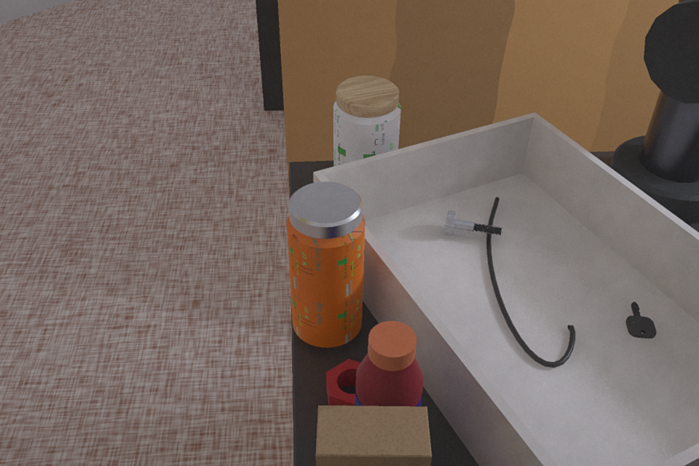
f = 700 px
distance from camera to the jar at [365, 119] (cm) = 68
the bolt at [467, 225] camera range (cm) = 69
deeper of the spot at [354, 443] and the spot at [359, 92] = spot at [359, 92]
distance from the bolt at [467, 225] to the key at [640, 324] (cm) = 18
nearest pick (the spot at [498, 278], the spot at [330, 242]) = spot at [330, 242]
